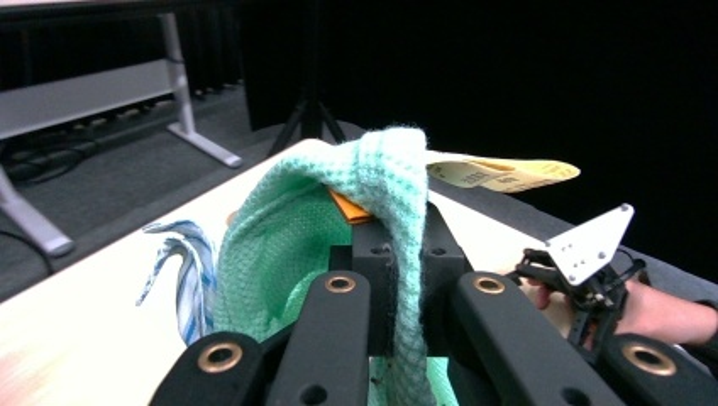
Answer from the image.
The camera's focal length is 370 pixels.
distance from the point at x=205, y=161 to the point at x=552, y=203, in meters? 1.50
Tell me: the point at x=55, y=200 or the point at x=607, y=307, which is nearer the camera? point at x=607, y=307
The point at x=486, y=220 is how far from the camera, in meters? 0.57
Which object has the greater depth, the point at x=552, y=203 or the point at x=303, y=46? point at x=303, y=46
Let me know whether the point at x=370, y=19 is farther from the camera than 3m. no
Give an estimate of the distance between the point at x=55, y=200 and the point at x=486, y=220. [meters] 1.66
What's the straight distance from the point at x=303, y=46 over to the point at x=370, y=19, in meters? 0.33
What's the camera depth reading for the point at x=205, y=161, in meters? 1.77
